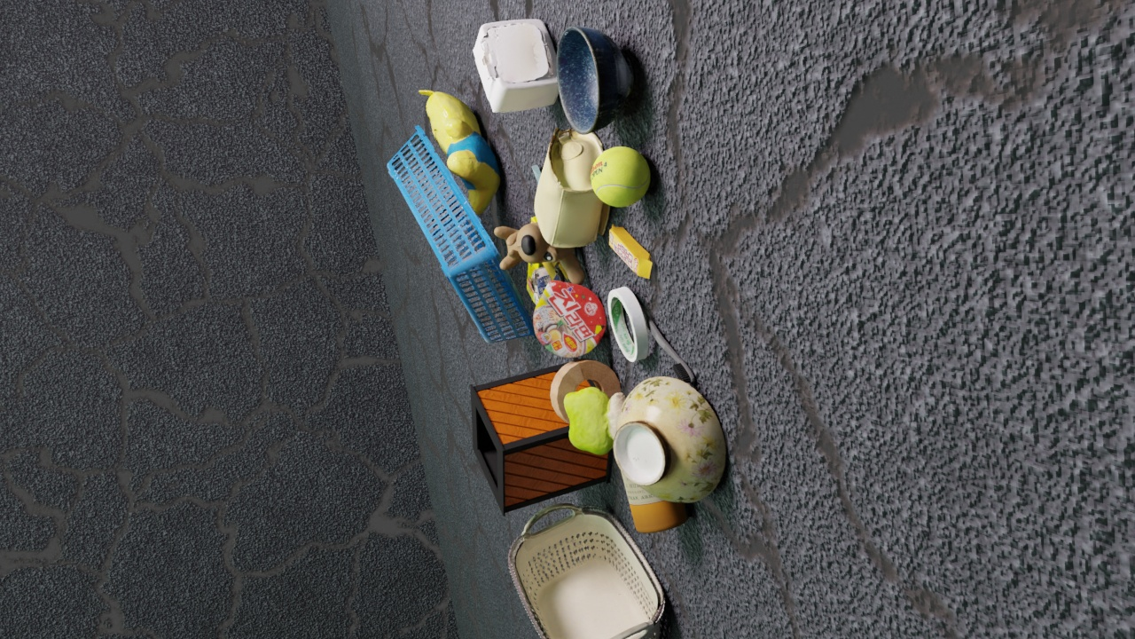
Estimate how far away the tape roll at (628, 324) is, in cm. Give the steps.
Opposite edges: (617, 287), (641, 360)
Physical span ≈ 9.4 cm
Span in the image = √((641 − 617)² + (360 − 287)²) = 77 px
Focal length ≈ 810 px
Distance = focal length × physical span ÷ span in the image = 810 × 9.4 ÷ 77 = 98.9 cm
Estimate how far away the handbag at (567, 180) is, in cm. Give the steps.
Opposite edges: (570, 129), (570, 248)
Physical span ≈ 14.9 cm
Span in the image = 248 − 129 = 119 px
Distance = focal length × physical span ÷ span in the image = 810 × 14.9 ÷ 119 = 101.4 cm
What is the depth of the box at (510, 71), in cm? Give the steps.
Opposite edges: (515, 19), (515, 112)
Physical span ≈ 11.9 cm
Span in the image = 112 − 19 = 93 px
Distance = focal length × physical span ÷ span in the image = 810 × 11.9 ÷ 93 = 103.6 cm
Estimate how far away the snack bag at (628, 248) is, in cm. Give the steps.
Opposite edges: (608, 230), (651, 273)
Physical span ≈ 7.2 cm
Span in the image = √((651 − 608)² + (273 − 230)²) = 61 px
Distance = focal length × physical span ÷ span in the image = 810 × 7.2 ÷ 61 = 95.6 cm
